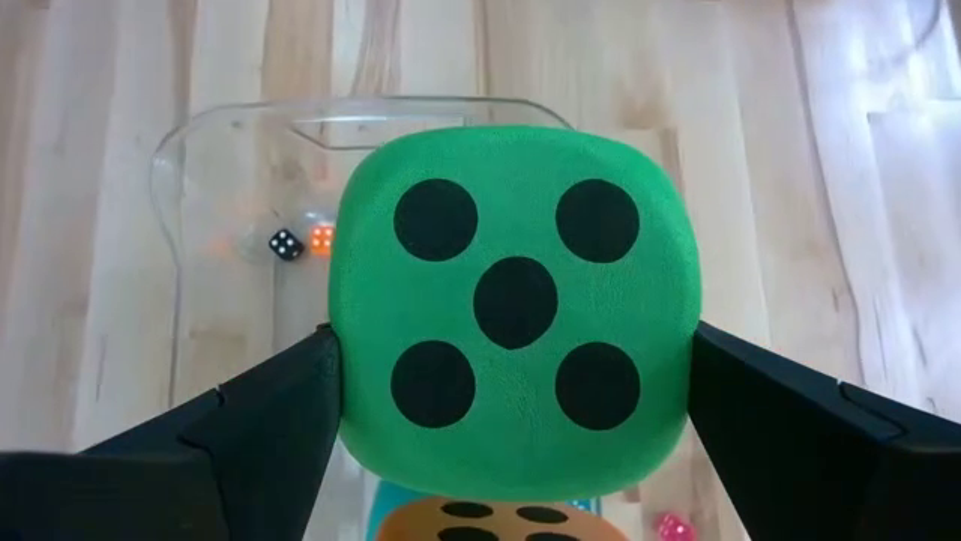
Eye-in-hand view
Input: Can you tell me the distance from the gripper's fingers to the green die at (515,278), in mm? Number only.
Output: 20
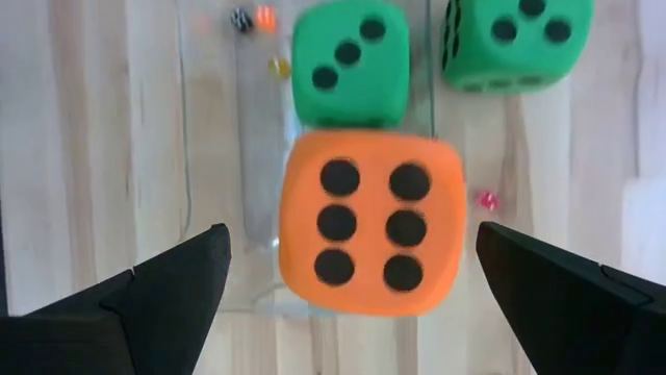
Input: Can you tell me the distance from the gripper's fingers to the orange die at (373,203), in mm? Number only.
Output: 36
